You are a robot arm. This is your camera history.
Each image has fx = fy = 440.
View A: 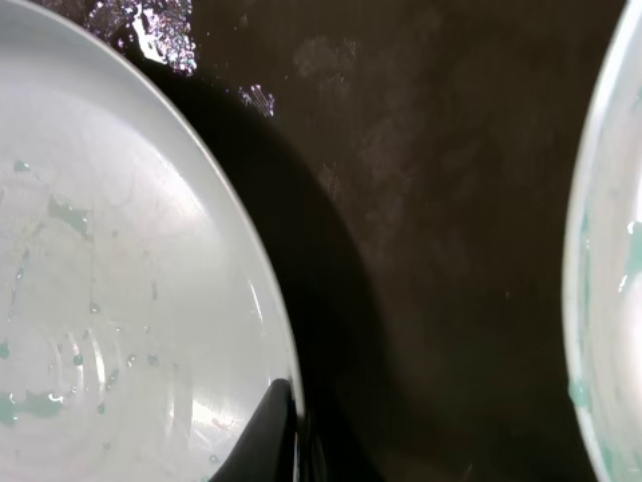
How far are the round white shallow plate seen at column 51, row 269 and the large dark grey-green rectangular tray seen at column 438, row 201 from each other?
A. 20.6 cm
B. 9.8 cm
B.
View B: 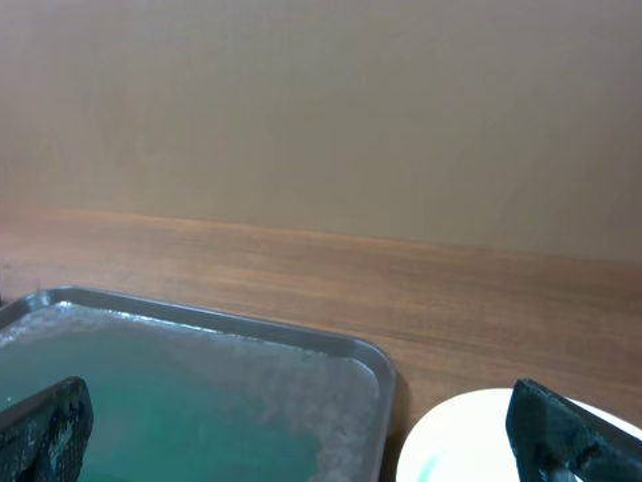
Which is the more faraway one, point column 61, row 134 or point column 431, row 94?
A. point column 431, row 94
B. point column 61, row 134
B.
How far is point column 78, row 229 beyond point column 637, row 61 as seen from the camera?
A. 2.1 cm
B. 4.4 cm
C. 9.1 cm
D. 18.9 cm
D.
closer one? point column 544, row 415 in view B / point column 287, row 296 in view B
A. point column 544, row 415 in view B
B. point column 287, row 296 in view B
A.
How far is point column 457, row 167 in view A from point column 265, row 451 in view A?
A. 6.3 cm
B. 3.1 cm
A.
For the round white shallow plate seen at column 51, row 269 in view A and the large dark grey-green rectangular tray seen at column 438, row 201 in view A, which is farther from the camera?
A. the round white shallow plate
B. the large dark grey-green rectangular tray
A.
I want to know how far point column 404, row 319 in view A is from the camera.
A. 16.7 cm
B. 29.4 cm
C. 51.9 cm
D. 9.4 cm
D.
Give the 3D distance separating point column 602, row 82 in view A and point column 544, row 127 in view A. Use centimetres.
1.1 cm.
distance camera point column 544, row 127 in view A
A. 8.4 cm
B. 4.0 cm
A.
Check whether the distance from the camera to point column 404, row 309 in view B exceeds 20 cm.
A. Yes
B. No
A.
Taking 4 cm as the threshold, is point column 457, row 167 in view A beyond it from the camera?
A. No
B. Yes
B.
